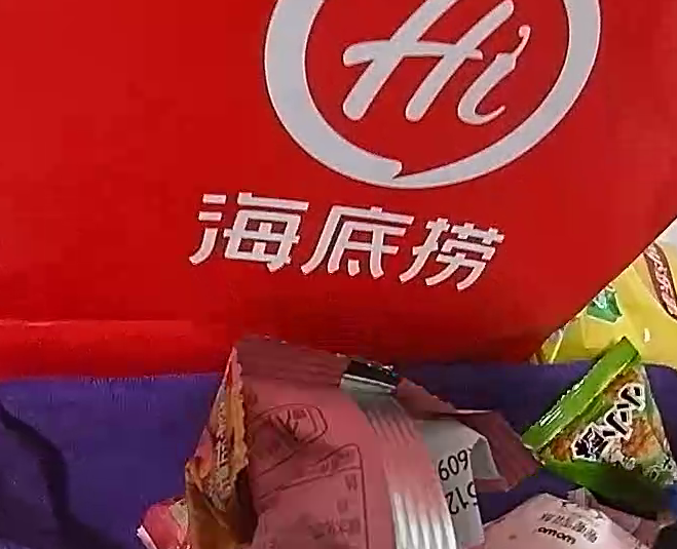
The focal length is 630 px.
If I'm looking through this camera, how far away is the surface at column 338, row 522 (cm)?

7.9 cm

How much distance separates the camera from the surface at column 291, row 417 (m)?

0.090 m

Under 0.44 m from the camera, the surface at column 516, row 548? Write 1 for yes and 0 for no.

1

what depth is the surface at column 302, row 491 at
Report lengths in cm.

8.3 cm

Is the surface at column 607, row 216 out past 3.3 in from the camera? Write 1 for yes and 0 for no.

1

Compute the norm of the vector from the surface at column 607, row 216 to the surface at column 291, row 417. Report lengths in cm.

15.2 cm

